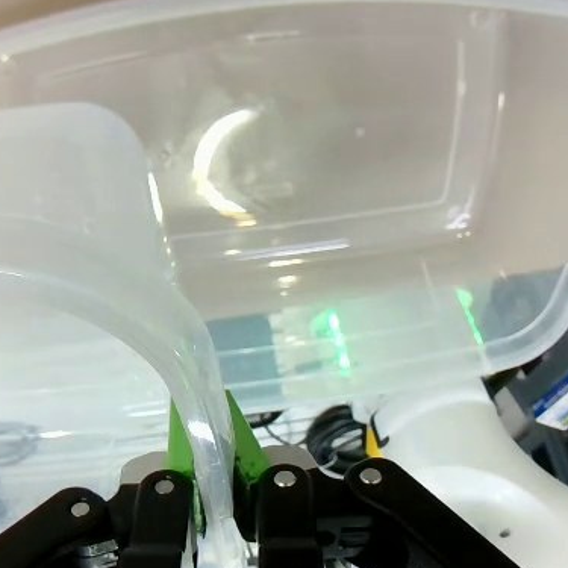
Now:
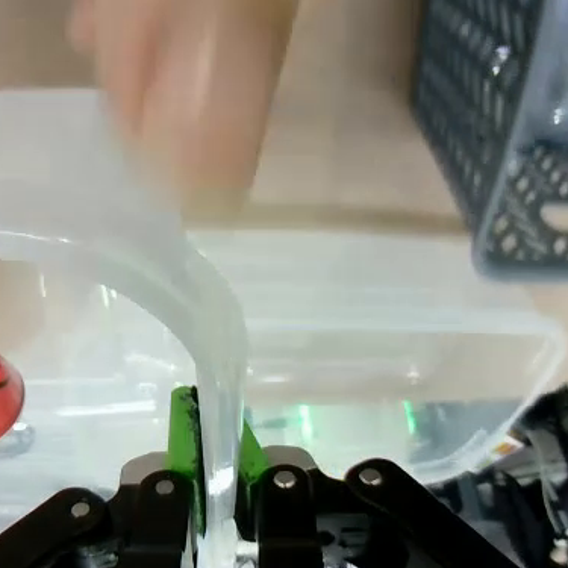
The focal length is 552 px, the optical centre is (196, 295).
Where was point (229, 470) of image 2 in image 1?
moved
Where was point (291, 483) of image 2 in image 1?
on the gripper
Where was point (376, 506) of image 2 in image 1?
on the gripper
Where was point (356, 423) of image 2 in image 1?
[393, 311]
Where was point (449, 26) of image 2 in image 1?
out of view
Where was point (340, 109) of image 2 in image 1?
out of view
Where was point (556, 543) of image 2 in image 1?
out of view
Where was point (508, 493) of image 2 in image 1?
out of view
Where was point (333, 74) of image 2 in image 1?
out of view
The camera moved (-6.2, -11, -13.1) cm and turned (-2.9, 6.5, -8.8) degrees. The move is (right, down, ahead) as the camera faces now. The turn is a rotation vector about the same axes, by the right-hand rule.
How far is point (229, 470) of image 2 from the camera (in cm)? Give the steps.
Same point in image 1: it moved, so can't triangulate
Estimated depth ≈ 12.5 cm
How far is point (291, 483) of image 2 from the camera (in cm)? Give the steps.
Same point in image 1: it moves with the camera, so can't triangulate
Estimated depth ≈ 11.3 cm
